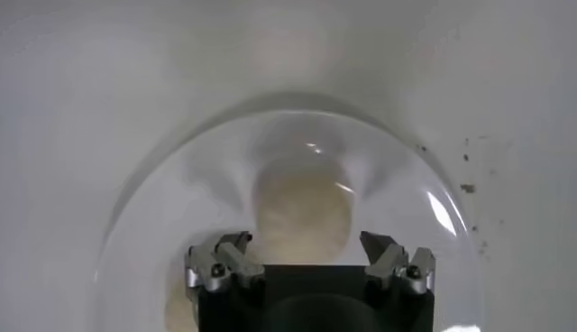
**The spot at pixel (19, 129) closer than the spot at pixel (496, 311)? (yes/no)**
Yes.

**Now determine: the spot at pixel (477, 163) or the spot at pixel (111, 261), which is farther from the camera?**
The spot at pixel (477, 163).

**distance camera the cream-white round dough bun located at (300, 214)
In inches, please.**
9.9 inches.

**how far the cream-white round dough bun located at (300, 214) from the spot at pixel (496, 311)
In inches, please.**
8.2 inches.

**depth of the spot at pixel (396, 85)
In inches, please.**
10.6 inches.

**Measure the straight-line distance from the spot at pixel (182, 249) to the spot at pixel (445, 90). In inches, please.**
10.8 inches.

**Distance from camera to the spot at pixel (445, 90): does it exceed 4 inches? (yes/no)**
Yes.

